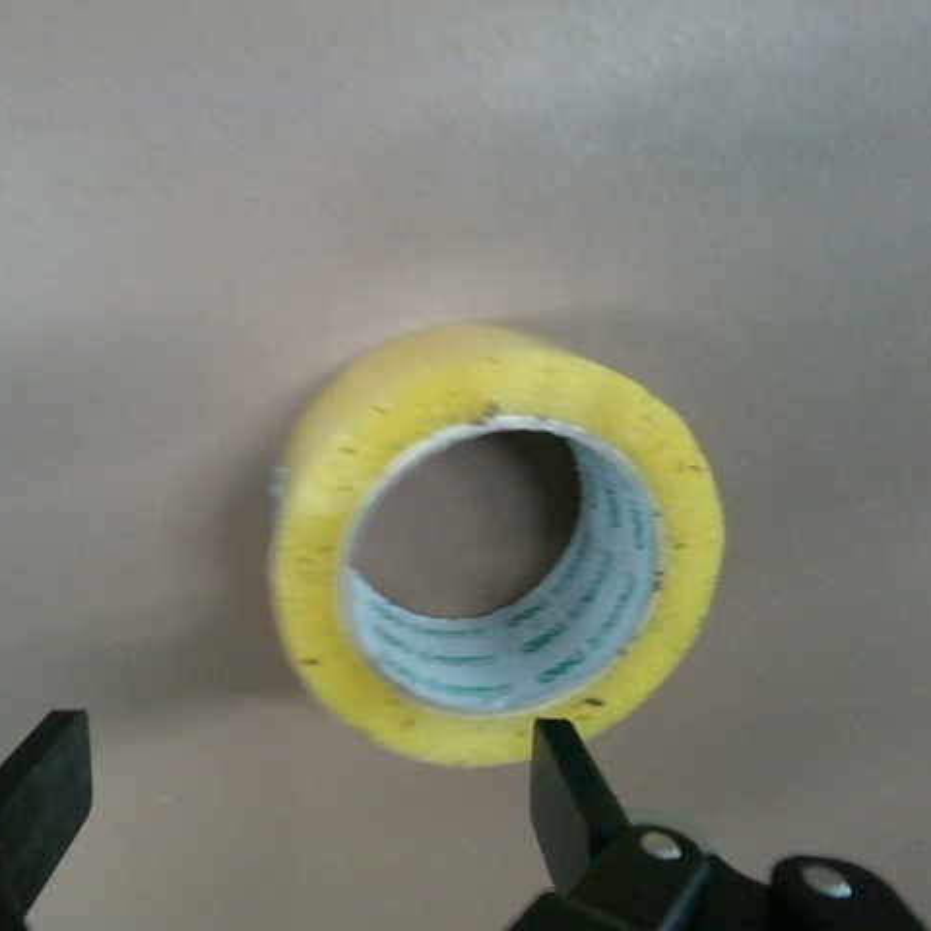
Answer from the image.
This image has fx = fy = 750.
| range to the tape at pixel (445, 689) from gripper tips | 0.048 metres |
